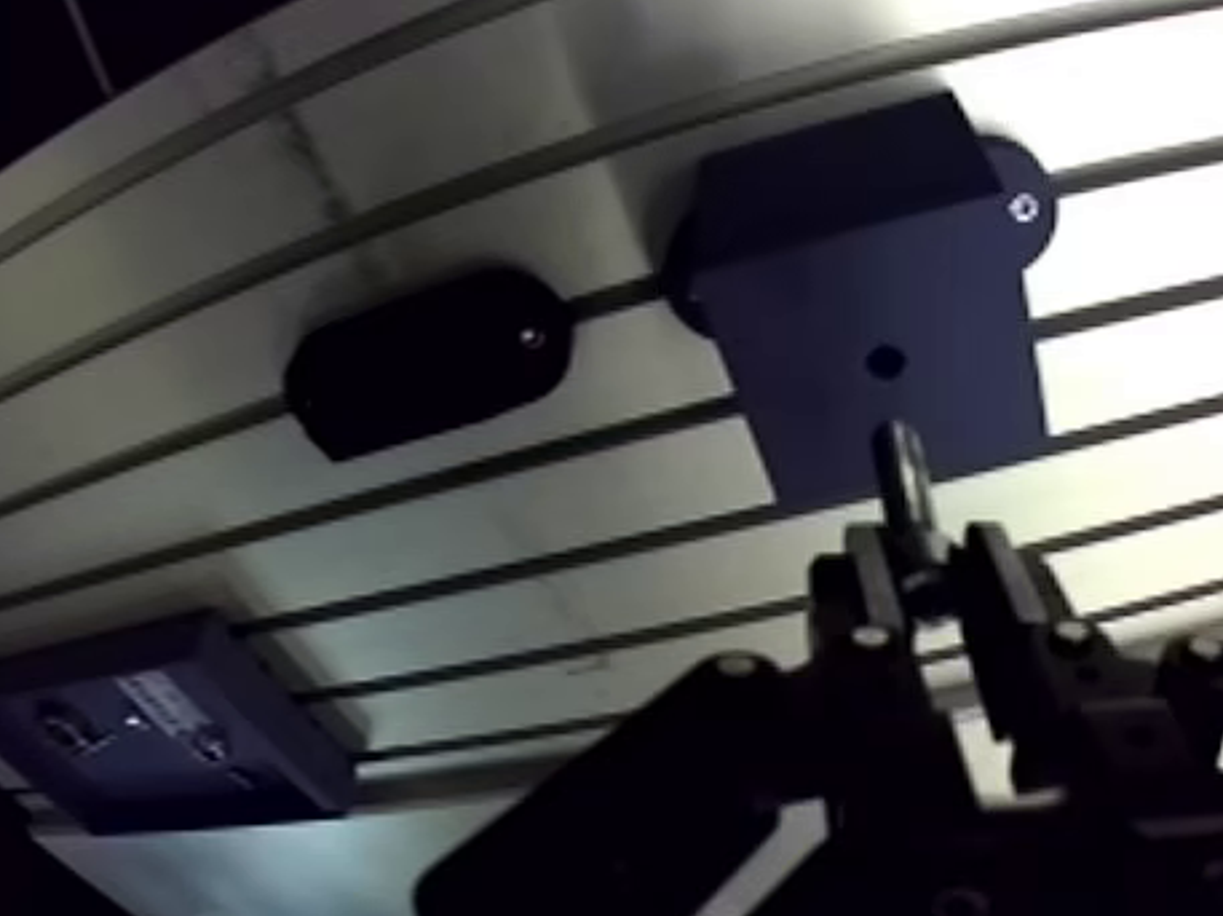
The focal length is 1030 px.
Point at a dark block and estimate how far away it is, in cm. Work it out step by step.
Pixel: (820, 298)
Edges: (716, 345), (1032, 263)
Size in the image = sqrt((1032 - 716)**2 + (345 - 263)**2) = 326 px
Real size ~ 7.7 cm
Distance from the camera = focal length * real size / size in the image = 1030 * 7.7 / 326 = 24.3 cm
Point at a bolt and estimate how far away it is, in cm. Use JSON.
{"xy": [905, 478], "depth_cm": 19.6}
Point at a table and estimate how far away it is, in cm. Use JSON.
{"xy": [1192, 73], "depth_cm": 26.4}
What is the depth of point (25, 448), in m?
0.35
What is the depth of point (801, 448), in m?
0.26
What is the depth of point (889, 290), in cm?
23.4
